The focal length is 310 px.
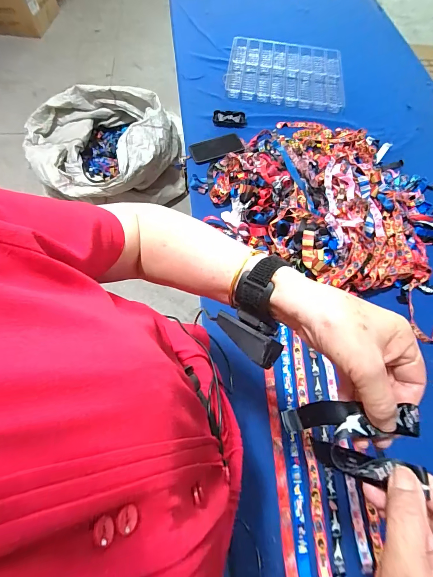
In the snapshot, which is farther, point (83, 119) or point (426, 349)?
point (83, 119)

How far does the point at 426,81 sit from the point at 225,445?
163.2cm

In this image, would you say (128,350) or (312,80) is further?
(312,80)

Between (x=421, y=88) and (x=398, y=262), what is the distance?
3.159 ft

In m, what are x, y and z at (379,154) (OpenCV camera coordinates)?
(0.535, -0.446, 0.941)

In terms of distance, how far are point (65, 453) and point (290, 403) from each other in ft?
2.032

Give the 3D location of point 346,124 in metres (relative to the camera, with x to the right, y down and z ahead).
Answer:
(0.464, -0.592, 1.009)

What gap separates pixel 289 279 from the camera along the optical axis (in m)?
0.283

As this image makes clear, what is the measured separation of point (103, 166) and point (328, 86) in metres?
1.082

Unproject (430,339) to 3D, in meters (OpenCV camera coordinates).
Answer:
(0.509, 0.105, 0.771)

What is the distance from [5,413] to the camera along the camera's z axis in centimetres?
16.5

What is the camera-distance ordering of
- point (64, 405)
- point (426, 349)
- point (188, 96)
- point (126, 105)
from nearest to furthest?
point (64, 405)
point (426, 349)
point (188, 96)
point (126, 105)

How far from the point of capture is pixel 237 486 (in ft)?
1.428

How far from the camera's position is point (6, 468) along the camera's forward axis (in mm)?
162

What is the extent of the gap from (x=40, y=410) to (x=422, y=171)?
1.154m

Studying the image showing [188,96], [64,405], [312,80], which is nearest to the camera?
[64,405]

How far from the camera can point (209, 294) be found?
13.50 inches

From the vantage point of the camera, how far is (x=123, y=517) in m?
0.203

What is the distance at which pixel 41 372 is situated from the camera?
0.178 meters

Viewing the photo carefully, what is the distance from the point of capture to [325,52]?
1.088 m

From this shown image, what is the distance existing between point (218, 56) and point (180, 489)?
1.311m

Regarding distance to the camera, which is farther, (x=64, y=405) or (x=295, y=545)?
(x=295, y=545)

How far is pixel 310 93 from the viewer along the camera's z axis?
1.034m
